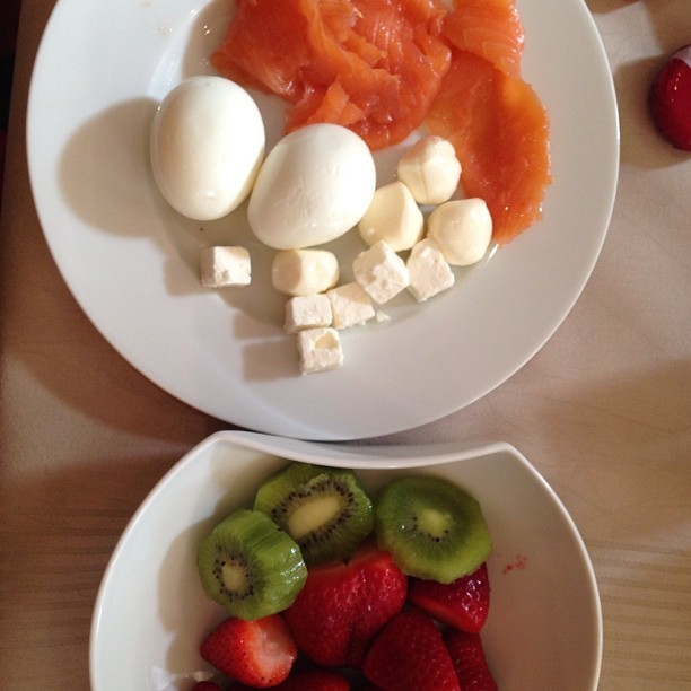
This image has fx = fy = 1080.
I'd like the distance from the camera to the kiwi slice @ (431, 527). Measure in cm. A rough figure will do. Leave out the unit. -> 42
How much distance lies between the strawberry @ (347, 606) and the kiwi slice @ (431, 527), point to point? Measure in cm. A rough figure will do. Leave out the unit. -> 4
depth from camera for the strawberry @ (347, 606)
Measure in cm. A rough figure will do. Leave out the unit. -> 41
Find the distance between the smoked salmon slice @ (495, 140) and the camera. Measure in cm. A rough figure will do. Leave out the unit. -> 46
Depth of the spot at pixel (230, 338) from the viewer? Measure in cm. A rough figure will do. Leave out the unit. -> 44
